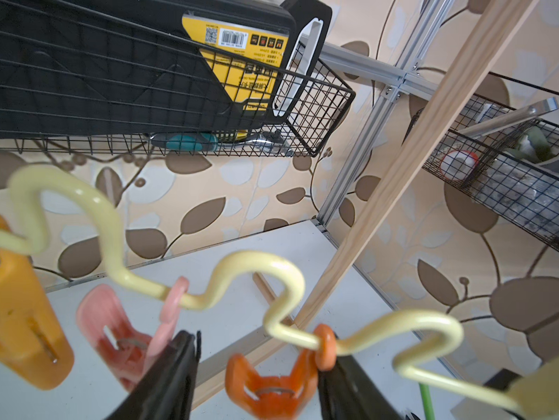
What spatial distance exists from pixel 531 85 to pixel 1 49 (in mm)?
660

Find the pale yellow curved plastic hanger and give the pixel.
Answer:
(111, 232)

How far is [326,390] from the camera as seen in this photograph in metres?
0.085

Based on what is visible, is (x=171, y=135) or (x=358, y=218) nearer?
(x=171, y=135)

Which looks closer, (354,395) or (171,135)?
(354,395)

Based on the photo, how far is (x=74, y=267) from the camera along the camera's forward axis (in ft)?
1.259

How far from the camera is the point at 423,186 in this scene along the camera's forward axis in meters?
0.594

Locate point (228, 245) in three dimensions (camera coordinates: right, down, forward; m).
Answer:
(-0.130, 0.082, 0.569)

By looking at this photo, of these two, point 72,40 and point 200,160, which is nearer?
point 72,40

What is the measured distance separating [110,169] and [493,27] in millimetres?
437

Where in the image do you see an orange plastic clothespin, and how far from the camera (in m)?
[270,385], 0.100 m

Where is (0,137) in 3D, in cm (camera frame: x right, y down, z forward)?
(-16.9, -4.1, 12.5)

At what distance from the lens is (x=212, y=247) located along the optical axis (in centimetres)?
54.4

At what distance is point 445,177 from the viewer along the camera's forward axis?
0.451 meters

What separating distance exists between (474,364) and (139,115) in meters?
0.779

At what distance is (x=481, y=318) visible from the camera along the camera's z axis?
55.1 cm

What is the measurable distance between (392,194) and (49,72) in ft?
0.963

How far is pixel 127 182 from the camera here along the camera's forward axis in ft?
1.167

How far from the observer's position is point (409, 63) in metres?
0.554
